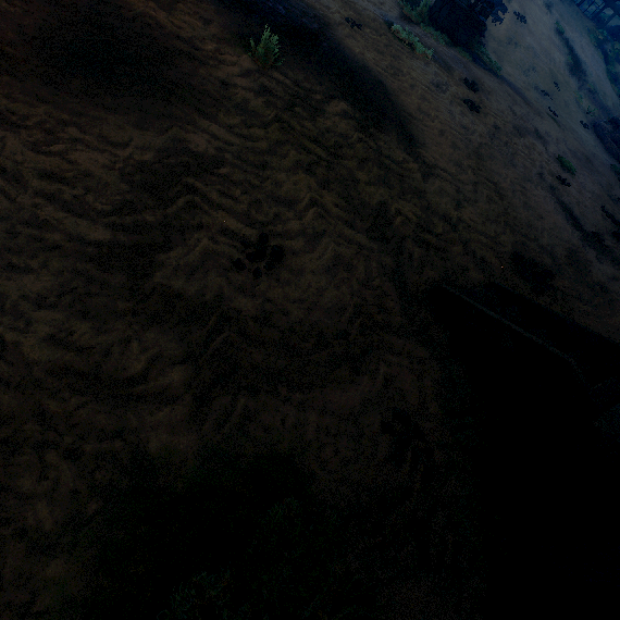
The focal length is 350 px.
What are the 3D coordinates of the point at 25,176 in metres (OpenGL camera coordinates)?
(-2.11, 0.98, -2.50)

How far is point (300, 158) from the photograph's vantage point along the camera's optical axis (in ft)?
14.1

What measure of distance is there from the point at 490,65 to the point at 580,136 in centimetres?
521

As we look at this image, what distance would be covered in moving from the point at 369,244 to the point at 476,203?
3216mm

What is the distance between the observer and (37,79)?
9.83ft

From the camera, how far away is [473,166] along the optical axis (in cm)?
692

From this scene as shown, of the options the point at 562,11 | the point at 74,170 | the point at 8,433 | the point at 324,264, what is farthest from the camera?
the point at 562,11

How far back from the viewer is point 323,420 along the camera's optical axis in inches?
108

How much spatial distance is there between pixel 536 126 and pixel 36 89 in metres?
13.1

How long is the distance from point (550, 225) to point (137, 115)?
7815 mm

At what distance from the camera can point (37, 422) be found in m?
1.90

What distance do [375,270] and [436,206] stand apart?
7.33 feet

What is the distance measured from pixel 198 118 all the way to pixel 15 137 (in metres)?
1.70

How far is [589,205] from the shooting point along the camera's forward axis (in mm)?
9620

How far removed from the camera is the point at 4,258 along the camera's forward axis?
2.21 metres

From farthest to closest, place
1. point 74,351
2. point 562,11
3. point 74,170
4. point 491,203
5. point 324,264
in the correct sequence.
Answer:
point 562,11, point 491,203, point 324,264, point 74,170, point 74,351

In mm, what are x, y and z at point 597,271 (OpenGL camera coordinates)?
(5632, 754, -7018)

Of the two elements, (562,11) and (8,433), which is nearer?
(8,433)

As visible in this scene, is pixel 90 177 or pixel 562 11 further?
pixel 562 11

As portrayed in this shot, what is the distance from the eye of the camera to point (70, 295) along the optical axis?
2.25 metres

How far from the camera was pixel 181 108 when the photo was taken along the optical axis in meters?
3.68

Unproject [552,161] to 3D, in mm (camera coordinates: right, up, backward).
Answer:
(6759, 4153, -9956)
